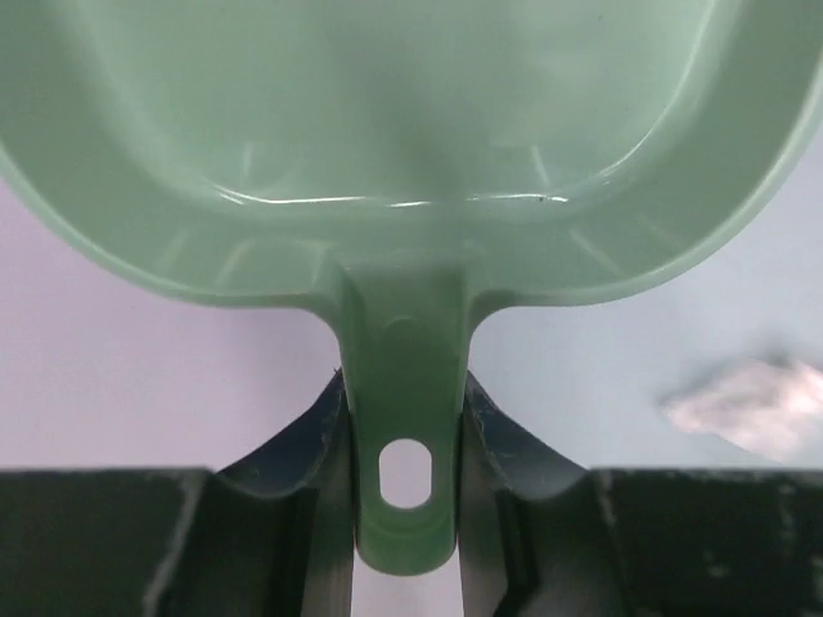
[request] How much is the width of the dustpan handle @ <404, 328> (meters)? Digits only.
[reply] 0.02
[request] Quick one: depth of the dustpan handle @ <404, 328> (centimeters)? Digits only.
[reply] 10
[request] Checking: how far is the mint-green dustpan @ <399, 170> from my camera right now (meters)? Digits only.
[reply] 0.11
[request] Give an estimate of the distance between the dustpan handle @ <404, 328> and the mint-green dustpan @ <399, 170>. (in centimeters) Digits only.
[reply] 4
